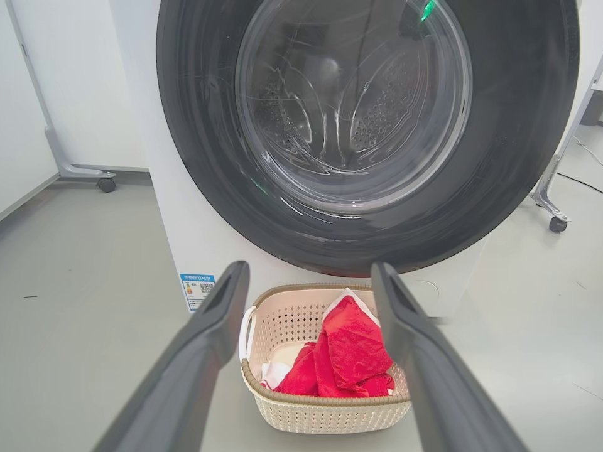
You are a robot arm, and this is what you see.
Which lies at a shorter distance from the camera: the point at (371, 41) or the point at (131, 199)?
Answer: The point at (371, 41)
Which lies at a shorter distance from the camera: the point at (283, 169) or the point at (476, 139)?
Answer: The point at (476, 139)
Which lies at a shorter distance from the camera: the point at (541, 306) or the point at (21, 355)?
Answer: The point at (21, 355)
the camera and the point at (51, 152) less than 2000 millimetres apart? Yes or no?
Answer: Yes
